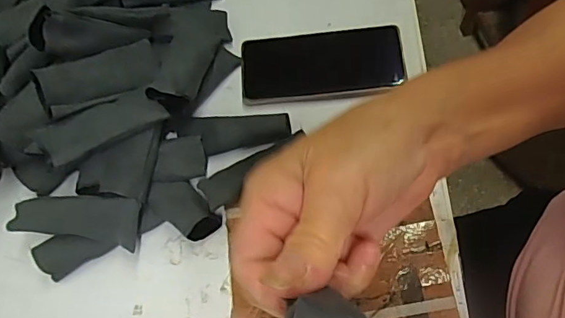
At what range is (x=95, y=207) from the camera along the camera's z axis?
40.1 cm

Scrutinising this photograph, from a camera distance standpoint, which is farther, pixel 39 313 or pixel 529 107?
pixel 39 313

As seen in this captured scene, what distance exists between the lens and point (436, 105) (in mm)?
208

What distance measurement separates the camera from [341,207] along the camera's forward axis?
0.586ft

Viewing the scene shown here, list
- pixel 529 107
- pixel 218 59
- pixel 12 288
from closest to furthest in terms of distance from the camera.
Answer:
pixel 529 107 → pixel 12 288 → pixel 218 59

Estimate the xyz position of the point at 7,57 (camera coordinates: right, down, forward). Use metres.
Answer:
(-0.236, -0.086, 0.471)

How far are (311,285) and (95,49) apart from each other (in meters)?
0.329

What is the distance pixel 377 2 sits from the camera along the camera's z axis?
0.529 meters

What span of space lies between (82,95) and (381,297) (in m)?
0.290

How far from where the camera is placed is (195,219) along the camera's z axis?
39.6cm

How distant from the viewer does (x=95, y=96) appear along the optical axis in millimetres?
418

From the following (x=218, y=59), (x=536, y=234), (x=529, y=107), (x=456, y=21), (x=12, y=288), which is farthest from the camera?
(x=456, y=21)

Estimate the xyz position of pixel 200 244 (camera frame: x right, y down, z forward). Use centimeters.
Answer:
(-6.9, 7.6, 41.8)

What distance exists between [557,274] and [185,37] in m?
0.405

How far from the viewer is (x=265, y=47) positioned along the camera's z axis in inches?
19.77

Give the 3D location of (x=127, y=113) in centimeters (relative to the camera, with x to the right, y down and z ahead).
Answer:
(-12.4, -3.6, 41.9)

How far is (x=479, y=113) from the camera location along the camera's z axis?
0.721 ft

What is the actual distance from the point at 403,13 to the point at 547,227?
10.83 inches

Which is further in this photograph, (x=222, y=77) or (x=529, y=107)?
(x=222, y=77)

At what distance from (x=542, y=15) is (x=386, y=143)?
0.162 m

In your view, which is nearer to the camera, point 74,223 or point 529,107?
point 529,107

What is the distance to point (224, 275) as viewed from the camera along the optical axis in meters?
0.402

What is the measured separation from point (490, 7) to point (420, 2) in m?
0.217
